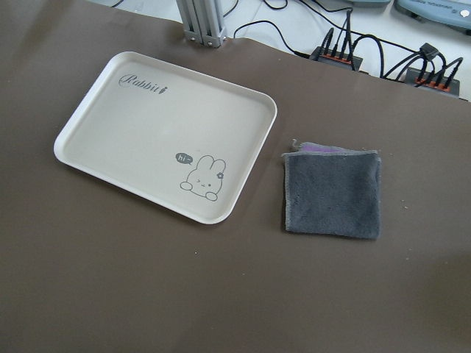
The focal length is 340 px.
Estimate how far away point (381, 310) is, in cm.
41.2
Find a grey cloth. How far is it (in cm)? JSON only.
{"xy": [331, 185], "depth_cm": 46.6}
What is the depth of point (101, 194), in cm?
50.8
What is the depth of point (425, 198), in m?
0.46
